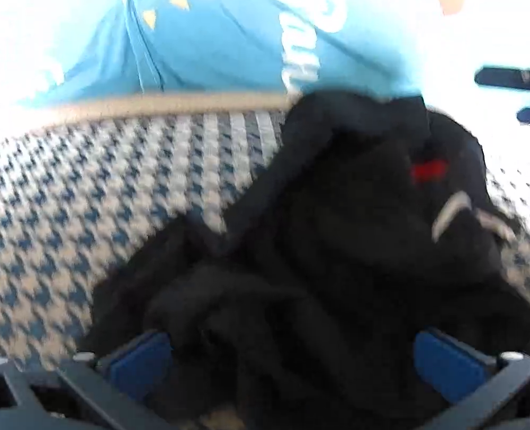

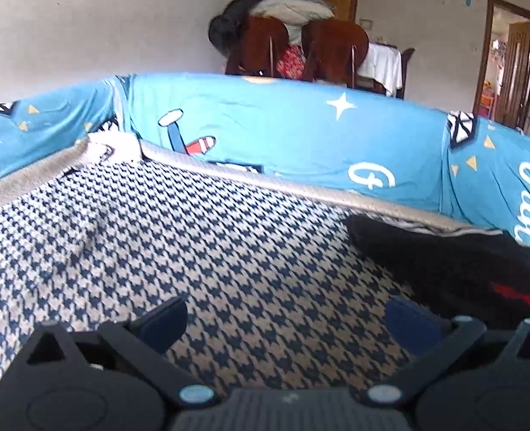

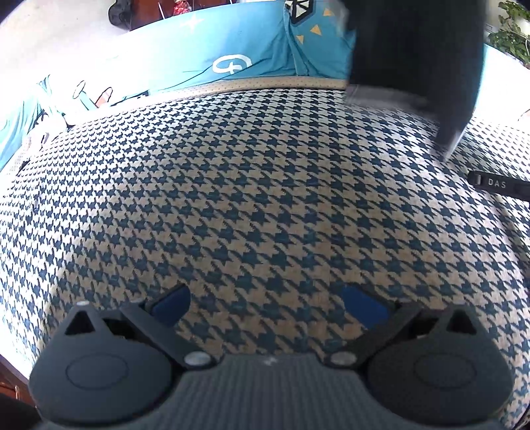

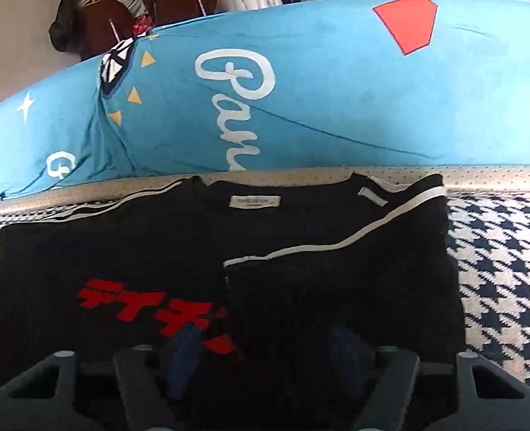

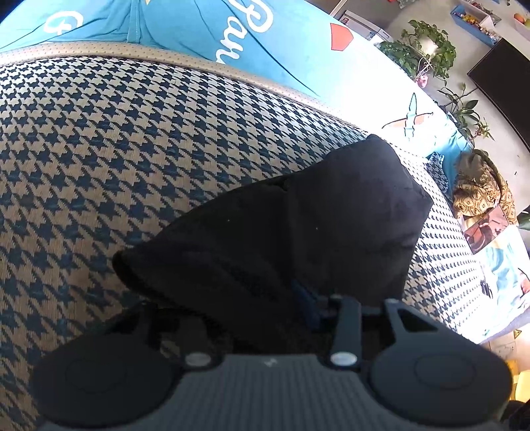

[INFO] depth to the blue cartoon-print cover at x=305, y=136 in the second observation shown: 533 millimetres
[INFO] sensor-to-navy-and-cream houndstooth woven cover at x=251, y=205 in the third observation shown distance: 236 millimetres
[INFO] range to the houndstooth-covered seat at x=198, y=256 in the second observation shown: 370 millimetres
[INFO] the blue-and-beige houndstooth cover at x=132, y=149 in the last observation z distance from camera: 185 millimetres
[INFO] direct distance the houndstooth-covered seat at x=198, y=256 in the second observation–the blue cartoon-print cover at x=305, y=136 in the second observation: 286 millimetres
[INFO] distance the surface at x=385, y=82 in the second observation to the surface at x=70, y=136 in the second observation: 1770 millimetres
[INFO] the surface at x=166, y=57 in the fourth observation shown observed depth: 364 millimetres
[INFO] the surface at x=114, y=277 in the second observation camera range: 324 millimetres
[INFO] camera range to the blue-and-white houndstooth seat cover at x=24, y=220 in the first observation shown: 261 millimetres
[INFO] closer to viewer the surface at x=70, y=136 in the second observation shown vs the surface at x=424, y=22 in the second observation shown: the surface at x=70, y=136 in the second observation shown
